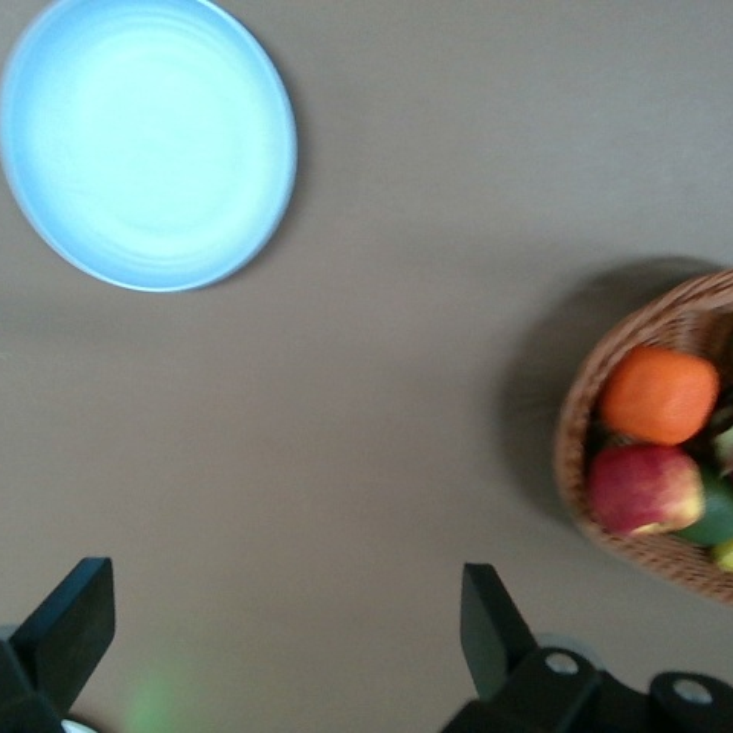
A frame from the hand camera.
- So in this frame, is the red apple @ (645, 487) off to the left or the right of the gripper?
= right
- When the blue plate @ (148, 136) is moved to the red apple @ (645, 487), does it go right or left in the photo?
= right
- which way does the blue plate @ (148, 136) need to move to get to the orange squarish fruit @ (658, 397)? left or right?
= right
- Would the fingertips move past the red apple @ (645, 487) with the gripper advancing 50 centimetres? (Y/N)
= Y
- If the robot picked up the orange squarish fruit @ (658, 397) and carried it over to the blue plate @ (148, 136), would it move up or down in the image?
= up
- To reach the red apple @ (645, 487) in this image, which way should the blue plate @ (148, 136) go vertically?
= down
